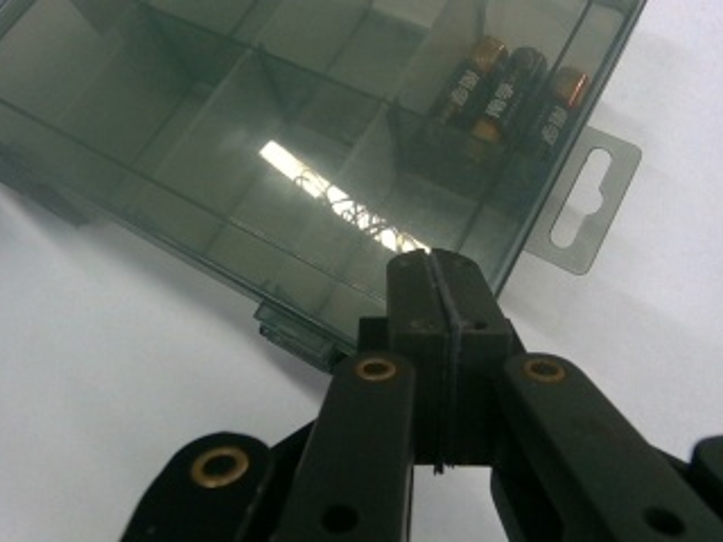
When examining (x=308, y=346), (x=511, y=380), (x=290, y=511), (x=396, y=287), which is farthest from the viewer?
(x=308, y=346)

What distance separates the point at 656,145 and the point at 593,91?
4.7 centimetres

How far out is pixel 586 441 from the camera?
5.6 cm

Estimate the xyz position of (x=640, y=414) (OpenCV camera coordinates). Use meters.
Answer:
(0.084, 0.043, 0.143)

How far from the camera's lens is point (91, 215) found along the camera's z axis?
0.19 meters

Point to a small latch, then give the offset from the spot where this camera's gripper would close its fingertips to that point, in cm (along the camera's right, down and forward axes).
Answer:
[294, 328], offset (-3.2, 0.9, 2.1)

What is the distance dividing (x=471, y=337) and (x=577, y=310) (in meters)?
0.09

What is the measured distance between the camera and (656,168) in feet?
0.54

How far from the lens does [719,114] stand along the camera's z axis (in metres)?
0.17

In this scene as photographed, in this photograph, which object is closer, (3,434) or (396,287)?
(396,287)

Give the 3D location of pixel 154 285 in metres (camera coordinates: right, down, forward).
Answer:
(-0.074, 0.005, 0.180)

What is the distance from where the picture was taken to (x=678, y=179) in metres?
0.16

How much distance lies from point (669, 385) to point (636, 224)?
0.05m

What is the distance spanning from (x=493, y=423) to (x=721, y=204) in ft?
0.45

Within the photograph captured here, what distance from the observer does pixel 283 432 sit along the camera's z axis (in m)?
0.16

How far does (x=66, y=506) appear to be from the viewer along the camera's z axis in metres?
0.16

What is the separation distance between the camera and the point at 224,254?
6.00 inches

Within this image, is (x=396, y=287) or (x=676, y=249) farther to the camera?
(x=676, y=249)
